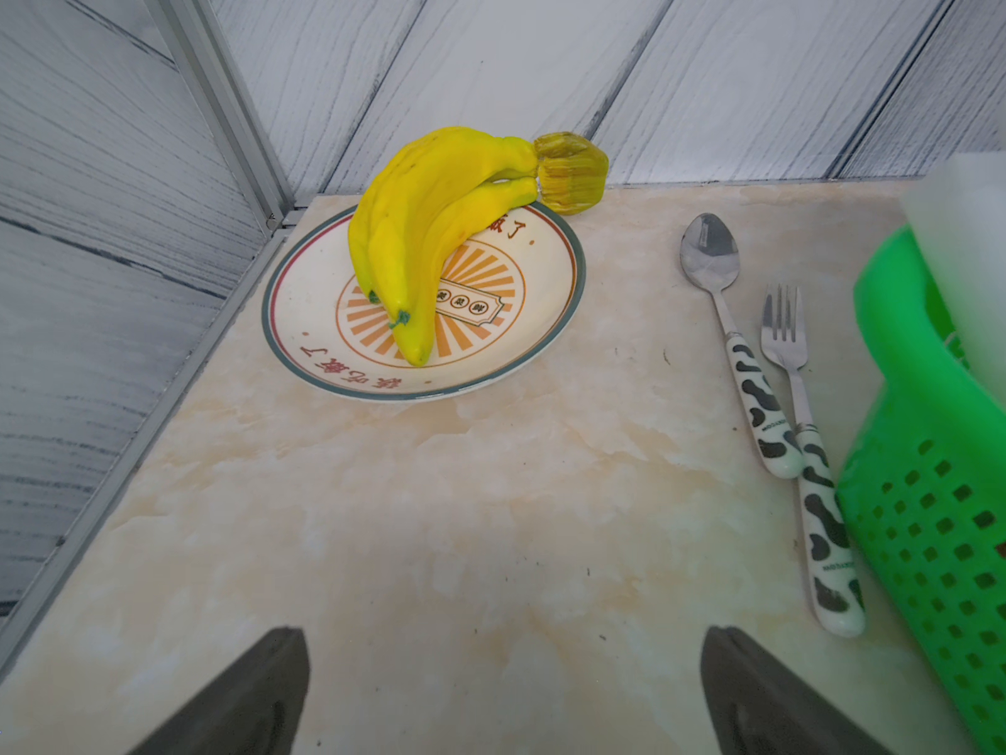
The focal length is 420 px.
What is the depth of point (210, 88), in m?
0.32
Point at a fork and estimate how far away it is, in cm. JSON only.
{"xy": [834, 586], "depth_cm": 15.7}
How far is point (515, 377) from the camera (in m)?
0.23
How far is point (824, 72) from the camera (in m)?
0.31
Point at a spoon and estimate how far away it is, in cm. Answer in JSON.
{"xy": [708, 245], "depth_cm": 26.7}
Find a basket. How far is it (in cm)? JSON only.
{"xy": [960, 504], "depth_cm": 11.7}
